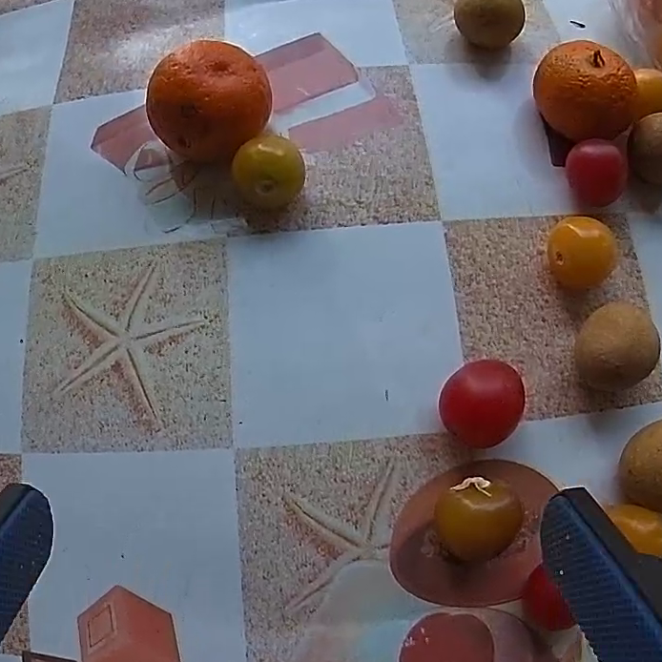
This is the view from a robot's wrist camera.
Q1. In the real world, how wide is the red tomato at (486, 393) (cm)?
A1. roughly 2.3 cm

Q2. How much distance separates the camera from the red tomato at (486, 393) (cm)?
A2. roughly 14.2 cm

